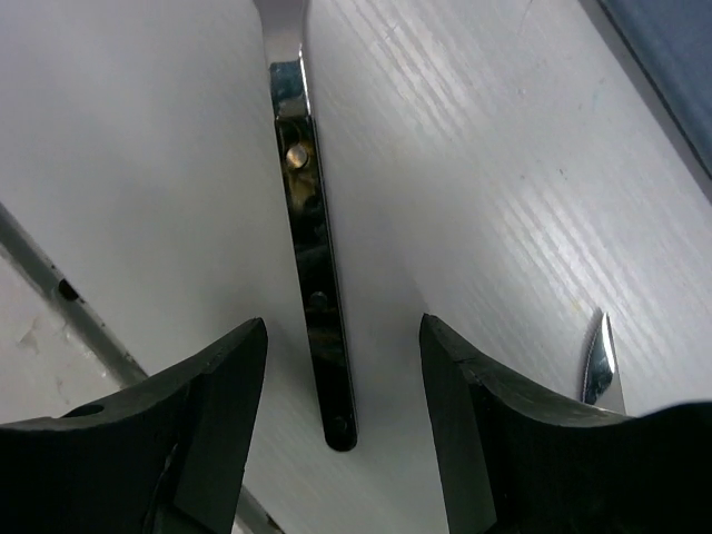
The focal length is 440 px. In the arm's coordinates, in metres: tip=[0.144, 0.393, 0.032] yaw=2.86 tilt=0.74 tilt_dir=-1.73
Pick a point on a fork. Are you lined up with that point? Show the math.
Fork: at (306, 223)
Where the gripper would land, going straight down: (342, 327)
Gap right in the image ≈ -0.011 m
Gap up in the image ≈ 0.035 m
Image right, in the arm's axes = (cos(yaw), sin(yaw)) = (cos(2.86), sin(2.86)) = (-0.961, 0.278)
Image up, in the arm's axes = (-sin(yaw), cos(yaw)) = (-0.278, -0.961)
Move = gap right × image right + gap up × image up = -0.011 × (-0.961, 0.278) + 0.035 × (-0.278, -0.961) = (0.001, -0.037) m
Goal = tip + move = (0.144, 0.393) + (0.001, -0.037) = (0.145, 0.356) m
Length of the move = √(0.001² + (-0.037)²) = 0.037 m
Lined up (within 0.02 m)? 0.037 ≥ 0.02, so no
